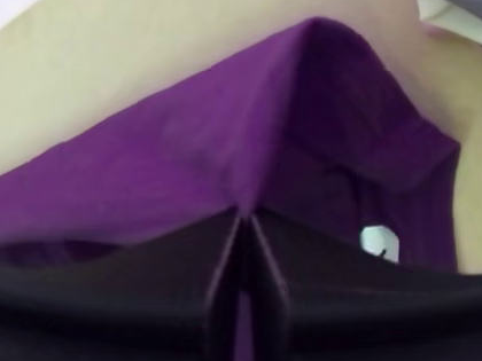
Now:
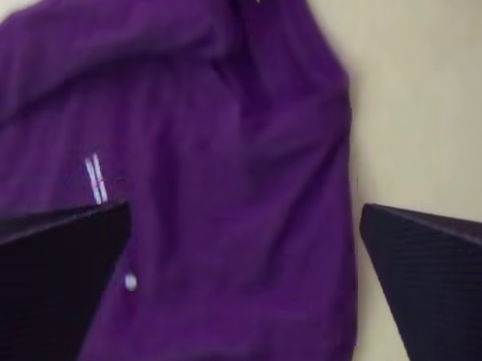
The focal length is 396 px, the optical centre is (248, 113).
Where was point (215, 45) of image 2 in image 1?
hidden
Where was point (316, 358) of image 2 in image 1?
out of view
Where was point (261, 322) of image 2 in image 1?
out of view
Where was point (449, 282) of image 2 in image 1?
on the gripper
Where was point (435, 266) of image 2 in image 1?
on the gripper
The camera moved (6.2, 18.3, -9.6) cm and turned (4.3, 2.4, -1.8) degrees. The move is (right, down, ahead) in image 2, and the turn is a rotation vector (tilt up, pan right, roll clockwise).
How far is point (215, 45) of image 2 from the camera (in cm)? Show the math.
Match in image 1: hidden, so can't triangulate
Depth ≈ 26.4 cm
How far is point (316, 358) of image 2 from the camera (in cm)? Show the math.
Match in image 1: out of view, so can't triangulate
Depth ≈ 23.0 cm
